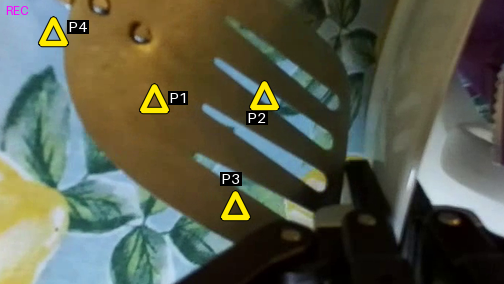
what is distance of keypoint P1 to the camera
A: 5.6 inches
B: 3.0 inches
A

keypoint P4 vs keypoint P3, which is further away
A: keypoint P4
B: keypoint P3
B

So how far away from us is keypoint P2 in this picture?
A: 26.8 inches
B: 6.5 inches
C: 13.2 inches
B

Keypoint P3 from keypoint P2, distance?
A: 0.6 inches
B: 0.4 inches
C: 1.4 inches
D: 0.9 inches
C

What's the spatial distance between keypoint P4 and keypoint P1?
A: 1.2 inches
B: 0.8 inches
A

